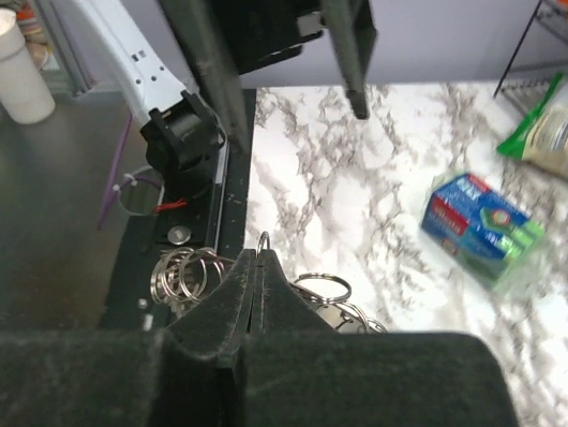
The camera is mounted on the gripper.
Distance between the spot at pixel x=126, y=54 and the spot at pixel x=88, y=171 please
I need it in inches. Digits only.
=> 9.7
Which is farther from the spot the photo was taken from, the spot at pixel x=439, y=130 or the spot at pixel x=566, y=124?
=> spot at pixel x=439, y=130
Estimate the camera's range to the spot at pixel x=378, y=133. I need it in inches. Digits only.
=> 26.8
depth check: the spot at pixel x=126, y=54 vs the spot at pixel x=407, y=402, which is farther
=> spot at pixel x=126, y=54
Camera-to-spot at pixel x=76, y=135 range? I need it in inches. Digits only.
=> 27.5
